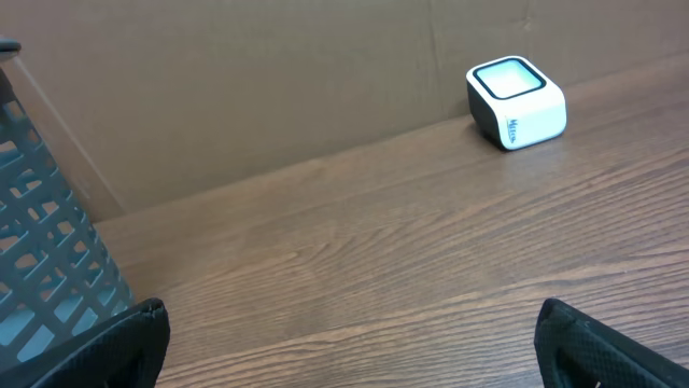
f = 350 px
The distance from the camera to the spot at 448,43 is 0.56 m.
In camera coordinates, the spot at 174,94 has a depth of 0.59 m.
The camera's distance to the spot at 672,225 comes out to 0.29 m.
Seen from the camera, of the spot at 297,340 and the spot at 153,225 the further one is the spot at 153,225.
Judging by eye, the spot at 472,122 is 0.57 m from the camera.
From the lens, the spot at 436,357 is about 0.25 m away.
